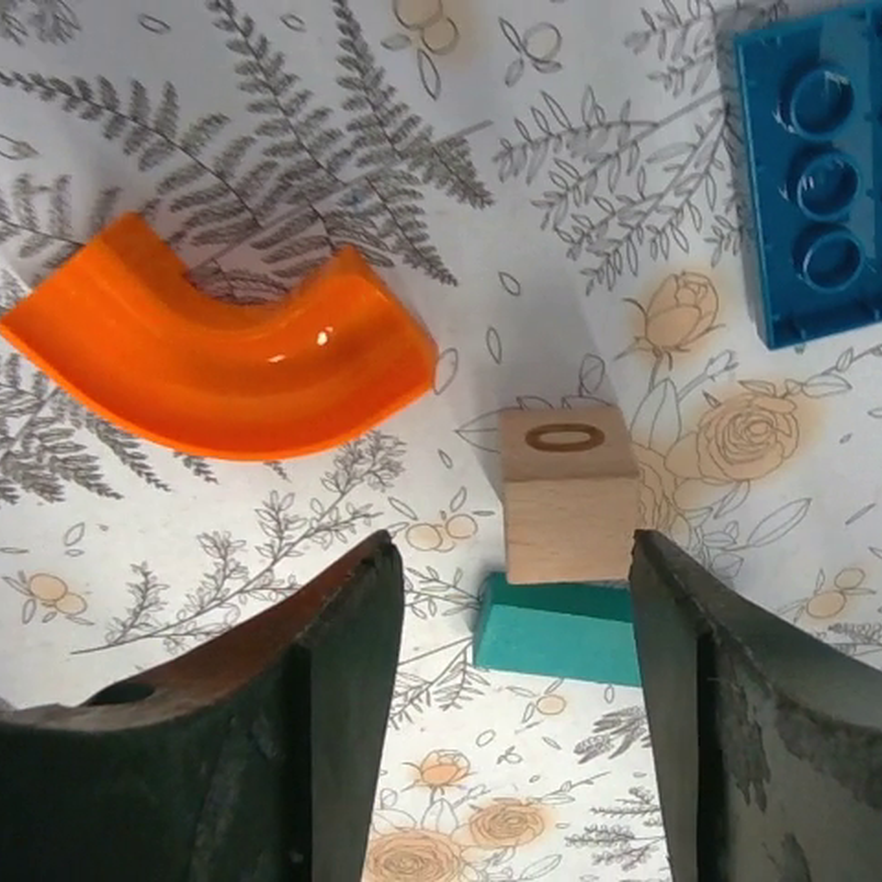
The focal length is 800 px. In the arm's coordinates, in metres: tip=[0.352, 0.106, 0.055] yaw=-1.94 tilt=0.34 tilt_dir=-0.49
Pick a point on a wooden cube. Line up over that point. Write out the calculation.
Wooden cube: at (568, 467)
Going straight down, the gripper lands at: (511, 474)
Error right in the image: about 0.013 m
Error up in the image: about 0.001 m
Image right, in the arm's axes = (cos(yaw), sin(yaw)) = (cos(-1.94), sin(-1.94)) = (-0.361, -0.933)
Image up, in the arm's axes = (-sin(yaw), cos(yaw)) = (0.933, -0.361)
Move = error right * image right + error up * image up = 0.013 * (-0.361, -0.933) + 0.001 * (0.933, -0.361) = (-0.004, -0.012) m
Goal = tip + move = (0.352, 0.106) + (-0.004, -0.012) = (0.348, 0.094) m
Distance to move = sqrt((-0.004)^2 + (-0.012)^2) = 0.013 m
Lined up before moving (within 0.02 m)? 0.013 < 0.02, so yes
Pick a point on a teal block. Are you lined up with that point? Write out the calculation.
Teal block: at (554, 629)
Going straight down, the gripper lands at: (511, 474)
Error right in the image: about 0.010 m
Error up in the image: about -0.060 m
Image right, in the arm's axes = (cos(yaw), sin(yaw)) = (cos(-1.94), sin(-1.94)) = (-0.361, -0.933)
Image up, in the arm's axes = (-sin(yaw), cos(yaw)) = (0.933, -0.361)
Move = error right * image right + error up * image up = 0.010 * (-0.361, -0.933) + (-0.060) * (0.933, -0.361) = (-0.060, 0.012) m
Goal = tip + move = (0.352, 0.106) + (-0.060, 0.012) = (0.292, 0.118) m
Distance to move = sqrt((-0.060)^2 + 0.012^2) = 0.061 m
Lined up (within 0.02 m)? 0.061 >= 0.02, so no
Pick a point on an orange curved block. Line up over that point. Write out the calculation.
Orange curved block: at (234, 381)
Going straight down, the gripper lands at: (511, 474)
Error right in the image: about -0.060 m
Error up in the image: about 0.017 m
Image right, in the arm's axes = (cos(yaw), sin(yaw)) = (cos(-1.94), sin(-1.94)) = (-0.361, -0.933)
Image up, in the arm's axes = (-sin(yaw), cos(yaw)) = (0.933, -0.361)
Move = error right * image right + error up * image up = -0.060 * (-0.361, -0.933) + 0.017 * (0.933, -0.361) = (0.038, 0.050) m
Goal = tip + move = (0.352, 0.106) + (0.038, 0.050) = (0.390, 0.156) m
Distance to move = sqrt(0.038^2 + 0.050^2) = 0.063 m
Lined up before moving (within 0.02 m)? 0.063 >= 0.02, so no
